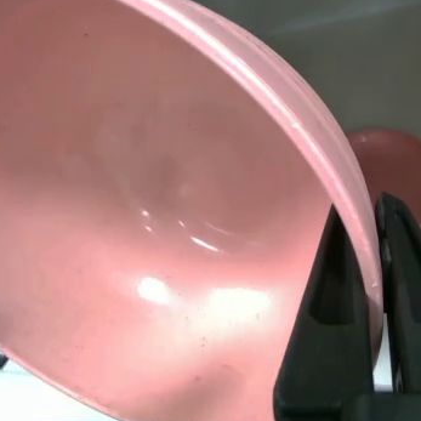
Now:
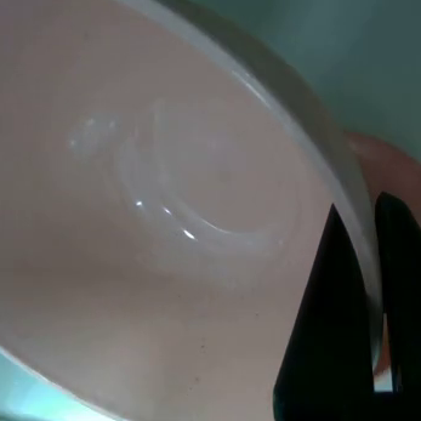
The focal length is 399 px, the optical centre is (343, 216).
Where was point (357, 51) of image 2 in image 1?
[381, 85]
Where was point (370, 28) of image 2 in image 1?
[388, 71]
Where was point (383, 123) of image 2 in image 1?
[401, 123]
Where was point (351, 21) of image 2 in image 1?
[376, 68]
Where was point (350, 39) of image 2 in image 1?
[376, 78]
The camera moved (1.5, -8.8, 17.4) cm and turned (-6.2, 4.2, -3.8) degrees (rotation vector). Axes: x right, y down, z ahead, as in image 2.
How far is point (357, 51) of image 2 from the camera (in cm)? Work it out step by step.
In image 1: (381, 85)
Lens distortion: small
Corrected for the turn = (381, 85) rotated by (6.2, -4.2, 3.8) degrees = (363, 38)
Parallax in y = 38 - 51 = -13 px
Pixels from centre = 38 - 216 = -178 px
Depth = (focal length * move down - pixels from centre * move ahead) / parallax = (399 * (-8.8) - (-178) * 17.4) / (-13) = (-3511.2 - (-3097.2)) / (-13) = -414 / (-13) = 31.8 cm
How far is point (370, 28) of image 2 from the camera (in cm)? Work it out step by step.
In image 1: (388, 71)
Lens distortion: small
Corrected for the turn = (388, 71) rotated by (6.2, -4.2, 3.8) degrees = (371, 24)
Parallax in y = 24 - 28 = -4 px, too small to triangulate
Estimated depth: about 32.3 cm
